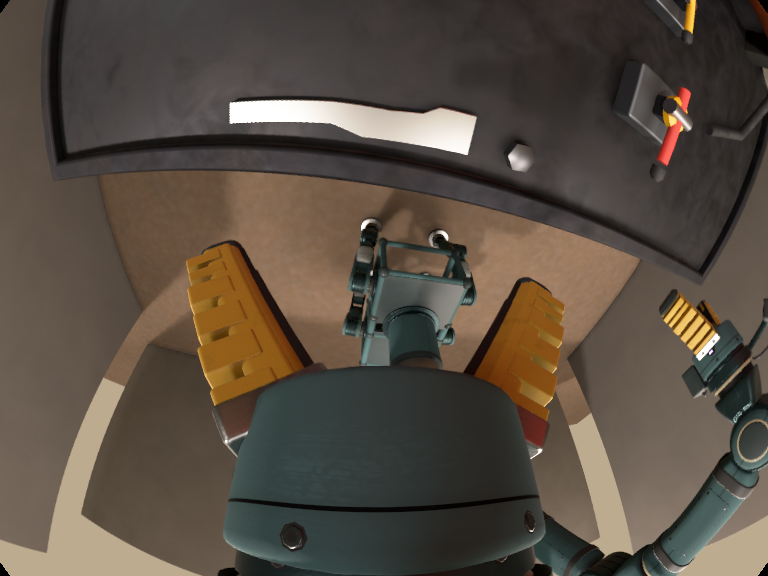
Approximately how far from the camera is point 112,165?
27.8cm

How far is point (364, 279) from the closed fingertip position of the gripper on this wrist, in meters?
0.822

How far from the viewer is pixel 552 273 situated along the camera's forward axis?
147.3cm

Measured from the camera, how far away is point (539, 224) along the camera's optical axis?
127.0 centimetres

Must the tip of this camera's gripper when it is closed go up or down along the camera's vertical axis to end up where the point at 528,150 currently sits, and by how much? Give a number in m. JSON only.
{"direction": "up", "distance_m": 0.186}

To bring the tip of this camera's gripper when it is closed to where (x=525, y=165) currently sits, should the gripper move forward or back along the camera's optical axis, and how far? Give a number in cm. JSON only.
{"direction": "forward", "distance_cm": 21.3}

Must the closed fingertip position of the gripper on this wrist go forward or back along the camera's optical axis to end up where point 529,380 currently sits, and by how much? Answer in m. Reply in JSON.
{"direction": "back", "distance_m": 0.050}

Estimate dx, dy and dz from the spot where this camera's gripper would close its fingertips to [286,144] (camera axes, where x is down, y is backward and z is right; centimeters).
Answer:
(-18.3, -19.9, -12.3)

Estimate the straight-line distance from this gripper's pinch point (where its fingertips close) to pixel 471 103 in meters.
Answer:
0.321

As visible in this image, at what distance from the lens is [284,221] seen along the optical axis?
1240 mm

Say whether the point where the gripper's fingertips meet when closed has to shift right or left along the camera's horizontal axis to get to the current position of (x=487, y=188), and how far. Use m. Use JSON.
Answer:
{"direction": "right", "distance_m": 0.140}

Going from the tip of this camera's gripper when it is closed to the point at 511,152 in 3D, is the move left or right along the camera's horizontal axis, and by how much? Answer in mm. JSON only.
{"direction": "right", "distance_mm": 172}

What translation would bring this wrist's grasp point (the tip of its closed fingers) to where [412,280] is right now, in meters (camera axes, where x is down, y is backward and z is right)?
(-0.022, -0.729, 0.086)

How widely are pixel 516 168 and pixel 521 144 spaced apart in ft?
0.116

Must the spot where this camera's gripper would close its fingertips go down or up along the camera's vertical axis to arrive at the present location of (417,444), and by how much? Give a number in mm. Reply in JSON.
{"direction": "down", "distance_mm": 22}

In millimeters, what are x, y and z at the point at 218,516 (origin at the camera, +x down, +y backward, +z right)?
(1355, -1094, -981)

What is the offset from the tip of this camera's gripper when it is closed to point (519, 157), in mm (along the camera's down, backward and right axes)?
(-175, -207, 183)

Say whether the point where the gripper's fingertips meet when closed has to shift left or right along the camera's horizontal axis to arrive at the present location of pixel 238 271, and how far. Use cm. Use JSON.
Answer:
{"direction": "left", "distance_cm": 4.7}

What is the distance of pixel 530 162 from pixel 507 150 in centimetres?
3.6

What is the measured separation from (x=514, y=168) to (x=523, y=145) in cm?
3.6
